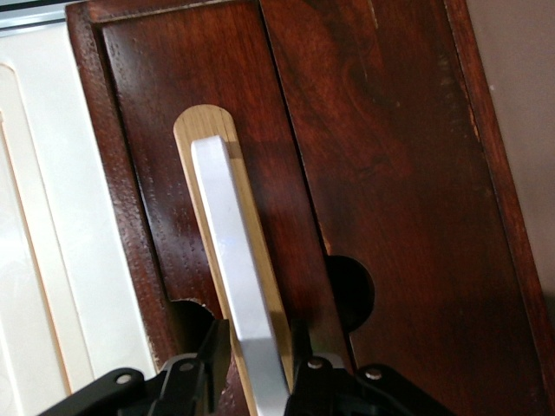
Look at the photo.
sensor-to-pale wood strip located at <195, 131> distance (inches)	6.3
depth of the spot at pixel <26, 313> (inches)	6.2
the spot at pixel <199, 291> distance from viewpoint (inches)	6.5
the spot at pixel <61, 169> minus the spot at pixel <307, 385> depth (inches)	2.3
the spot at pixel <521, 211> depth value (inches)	6.9
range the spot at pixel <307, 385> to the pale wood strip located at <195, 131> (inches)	4.7
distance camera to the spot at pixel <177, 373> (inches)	4.3
